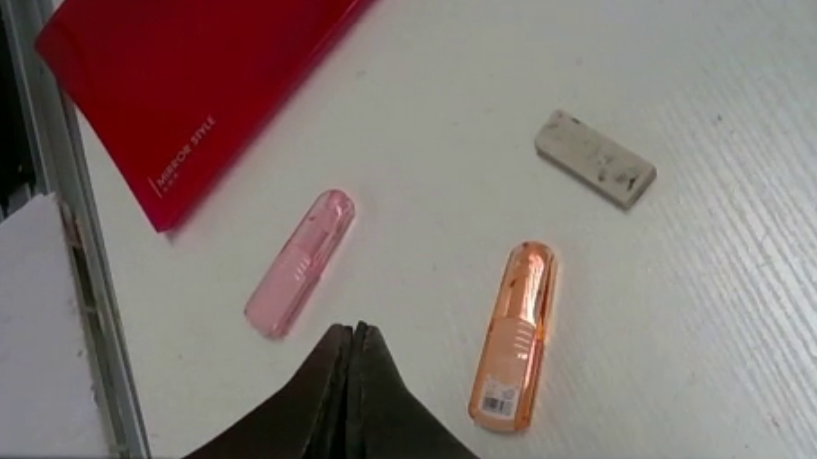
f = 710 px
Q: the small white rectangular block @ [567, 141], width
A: Just about 21 millimeters.
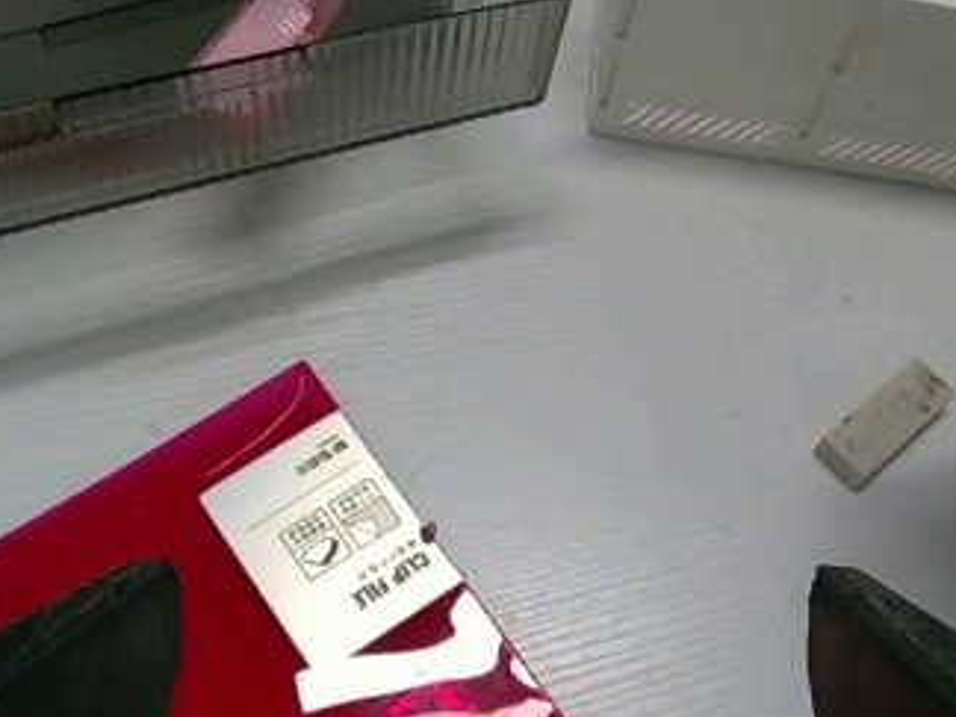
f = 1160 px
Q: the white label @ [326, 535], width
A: Just about 53 millimeters.
